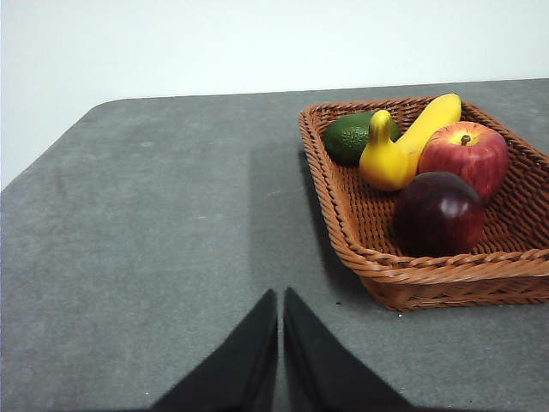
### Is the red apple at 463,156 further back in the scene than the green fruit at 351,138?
no

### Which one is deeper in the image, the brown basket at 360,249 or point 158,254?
Point 158,254 is further.

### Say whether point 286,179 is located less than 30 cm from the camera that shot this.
no

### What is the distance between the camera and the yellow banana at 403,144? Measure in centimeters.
Approximately 36.0 cm.

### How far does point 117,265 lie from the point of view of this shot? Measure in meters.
The camera is 0.320 m from point 117,265.

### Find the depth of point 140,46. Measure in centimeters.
65.4 cm or so.

